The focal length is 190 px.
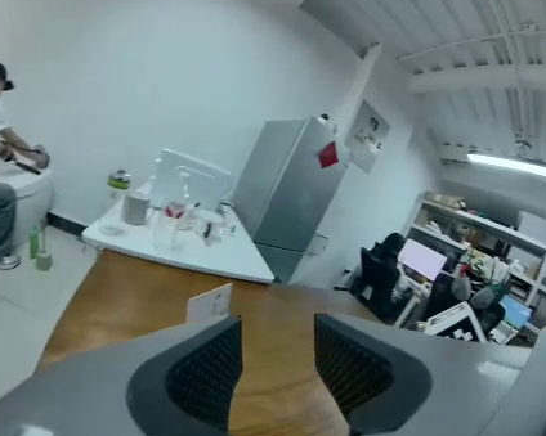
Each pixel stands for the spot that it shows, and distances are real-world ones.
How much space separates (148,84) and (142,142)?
445 millimetres

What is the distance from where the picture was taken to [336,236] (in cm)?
208.5

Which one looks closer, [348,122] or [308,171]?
[308,171]

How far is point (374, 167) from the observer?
77.23 inches

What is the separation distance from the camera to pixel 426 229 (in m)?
2.636

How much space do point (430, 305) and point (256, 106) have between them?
2015 mm

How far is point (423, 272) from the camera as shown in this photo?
87.15 inches

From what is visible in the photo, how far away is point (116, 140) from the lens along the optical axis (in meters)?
1.189

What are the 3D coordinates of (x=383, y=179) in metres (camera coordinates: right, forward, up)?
(1.286, 2.090, 0.460)

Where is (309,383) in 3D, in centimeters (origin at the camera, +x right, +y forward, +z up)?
(7.6, 32.2, -34.2)

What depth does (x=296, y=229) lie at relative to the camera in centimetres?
134.9

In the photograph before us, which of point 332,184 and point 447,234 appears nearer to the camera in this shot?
point 332,184

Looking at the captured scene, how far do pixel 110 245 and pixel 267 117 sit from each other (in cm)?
149.7

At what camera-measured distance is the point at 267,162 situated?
1305 mm

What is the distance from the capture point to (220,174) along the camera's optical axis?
0.814 meters

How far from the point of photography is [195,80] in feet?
4.136

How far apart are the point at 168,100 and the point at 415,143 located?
3039 mm

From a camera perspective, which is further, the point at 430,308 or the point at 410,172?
the point at 410,172

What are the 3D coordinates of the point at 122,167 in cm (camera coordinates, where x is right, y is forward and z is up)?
(-115.2, 126.6, 39.5)

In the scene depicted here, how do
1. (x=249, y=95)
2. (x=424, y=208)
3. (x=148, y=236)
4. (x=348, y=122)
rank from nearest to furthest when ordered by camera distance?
(x=148, y=236) < (x=249, y=95) < (x=348, y=122) < (x=424, y=208)

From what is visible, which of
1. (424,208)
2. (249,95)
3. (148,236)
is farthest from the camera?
(424,208)

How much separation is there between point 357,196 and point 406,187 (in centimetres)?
111.4

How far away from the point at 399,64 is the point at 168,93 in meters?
2.420
